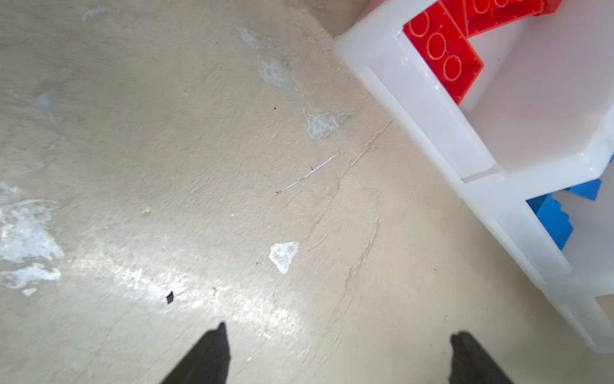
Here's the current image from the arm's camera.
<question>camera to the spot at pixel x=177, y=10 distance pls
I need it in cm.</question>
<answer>approximately 15.0 cm</answer>
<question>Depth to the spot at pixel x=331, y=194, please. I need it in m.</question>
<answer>approximately 0.202 m</answer>
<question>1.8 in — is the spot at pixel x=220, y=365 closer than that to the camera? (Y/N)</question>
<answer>N</answer>
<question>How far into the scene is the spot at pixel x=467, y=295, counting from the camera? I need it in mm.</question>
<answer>approximately 271 mm</answer>
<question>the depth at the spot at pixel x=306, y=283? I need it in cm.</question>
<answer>approximately 21.1 cm</answer>
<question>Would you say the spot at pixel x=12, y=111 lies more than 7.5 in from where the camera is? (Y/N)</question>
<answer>N</answer>
